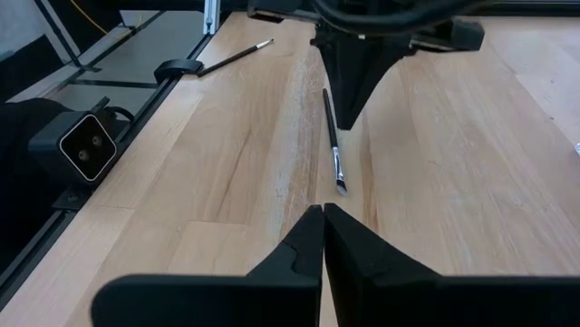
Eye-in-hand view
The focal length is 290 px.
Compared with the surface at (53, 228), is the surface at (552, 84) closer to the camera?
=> No
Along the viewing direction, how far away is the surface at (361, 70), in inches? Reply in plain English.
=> It's roughly 9.1 inches from the lens.
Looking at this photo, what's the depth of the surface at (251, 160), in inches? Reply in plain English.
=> 10.7 inches, roughly.
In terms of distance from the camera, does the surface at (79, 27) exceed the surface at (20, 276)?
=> Yes
